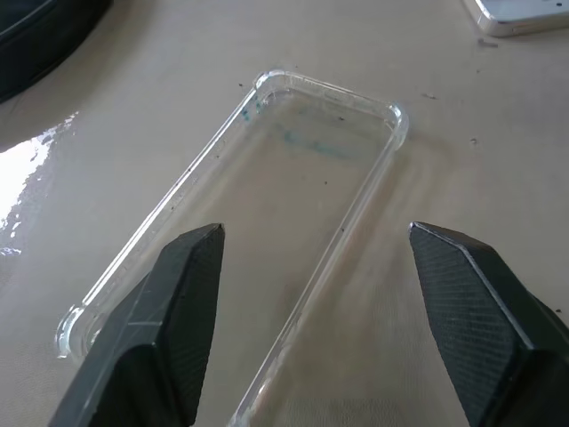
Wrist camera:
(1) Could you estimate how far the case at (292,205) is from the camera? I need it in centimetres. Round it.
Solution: I'd say 13 cm.
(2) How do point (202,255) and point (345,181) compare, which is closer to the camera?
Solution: That's point (202,255).
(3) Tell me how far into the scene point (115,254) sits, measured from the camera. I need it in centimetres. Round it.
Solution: The camera is 12 cm from point (115,254).
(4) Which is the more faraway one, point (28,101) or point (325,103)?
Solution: Farther: point (28,101)
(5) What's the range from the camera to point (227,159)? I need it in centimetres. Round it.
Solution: It's 14 cm away.
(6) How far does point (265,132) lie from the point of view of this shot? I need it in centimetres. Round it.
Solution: Point (265,132) sits about 15 cm away.
